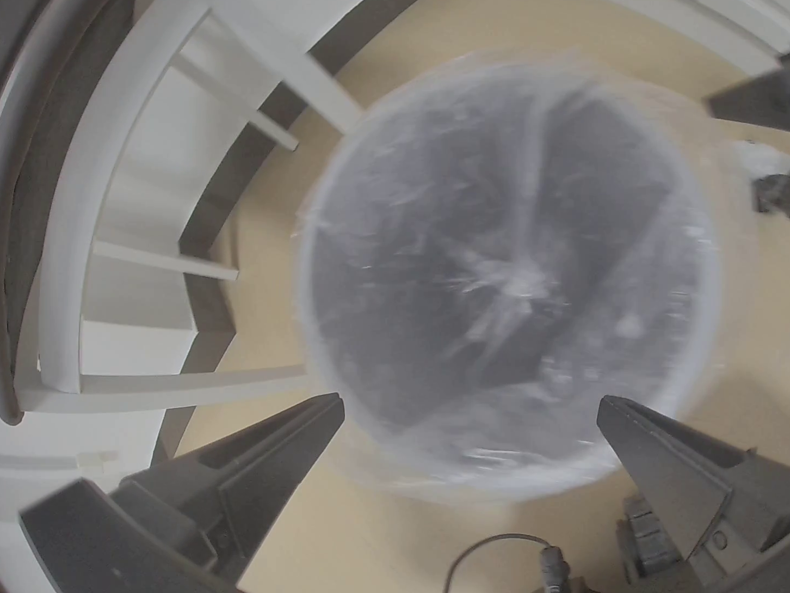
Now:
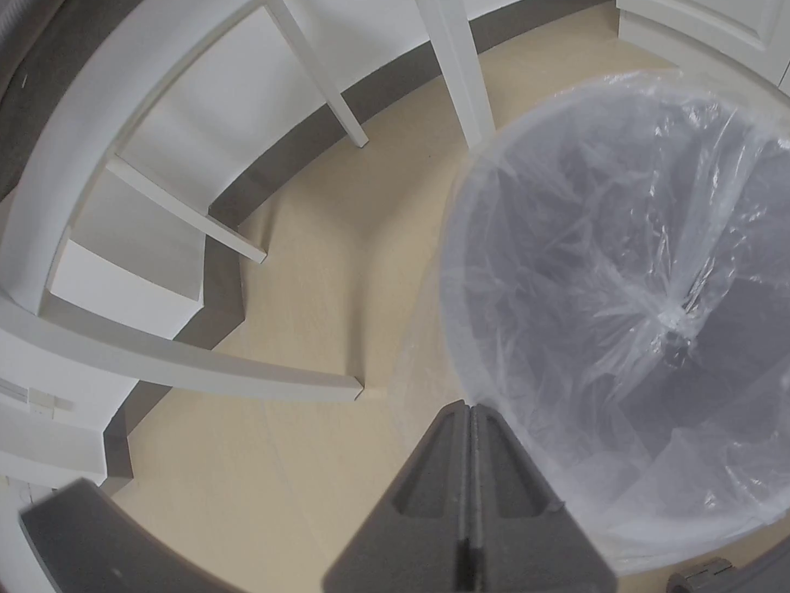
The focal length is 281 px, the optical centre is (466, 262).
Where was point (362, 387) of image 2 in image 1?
hidden
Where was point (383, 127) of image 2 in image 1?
[308, 125]
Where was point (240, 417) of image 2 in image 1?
[254, 415]
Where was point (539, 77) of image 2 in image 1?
[445, 38]
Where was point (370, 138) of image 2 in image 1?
[299, 140]
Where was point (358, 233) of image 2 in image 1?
hidden
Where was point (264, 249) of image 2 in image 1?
[235, 267]
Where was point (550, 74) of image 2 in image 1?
[456, 32]
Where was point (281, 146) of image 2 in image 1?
[224, 170]
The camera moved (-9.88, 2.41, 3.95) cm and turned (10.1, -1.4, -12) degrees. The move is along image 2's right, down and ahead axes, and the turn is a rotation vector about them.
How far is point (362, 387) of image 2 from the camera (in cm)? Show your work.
In image 1: hidden, so can't triangulate
Depth ≈ 35.1 cm
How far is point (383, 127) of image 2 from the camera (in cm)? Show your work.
In image 1: (308, 125)
Lens distortion: too large to triangulate
Depth ≈ 58.3 cm
